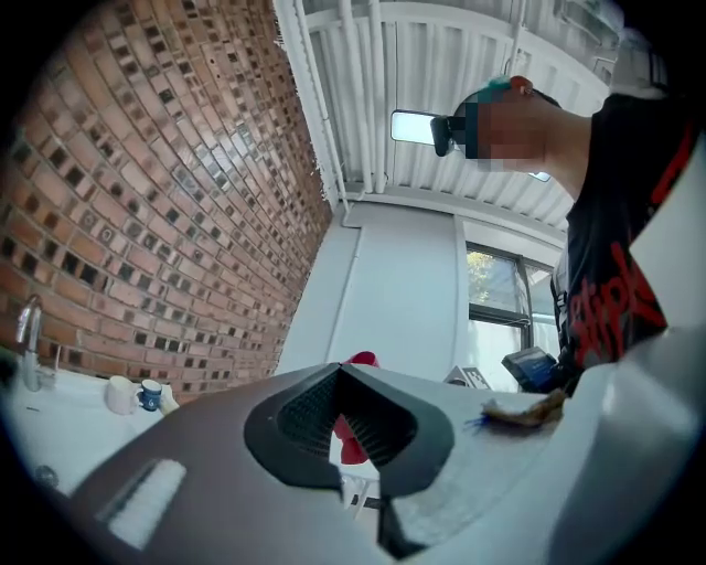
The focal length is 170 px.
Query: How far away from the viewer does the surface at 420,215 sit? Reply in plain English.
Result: The surface at 420,215 lies at roughly 1.64 m from the camera.
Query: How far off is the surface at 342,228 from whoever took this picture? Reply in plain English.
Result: The distance between the lens and the surface at 342,228 is 1.67 m.
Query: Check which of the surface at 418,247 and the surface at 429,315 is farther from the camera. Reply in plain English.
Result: Between the surface at 418,247 and the surface at 429,315, the one lying at greater depth is the surface at 418,247.
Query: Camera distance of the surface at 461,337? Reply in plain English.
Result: The camera depth at the surface at 461,337 is 1.10 m.
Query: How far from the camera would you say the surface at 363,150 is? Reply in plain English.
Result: Relative to the camera, the surface at 363,150 sits at a depth of 1.15 m.
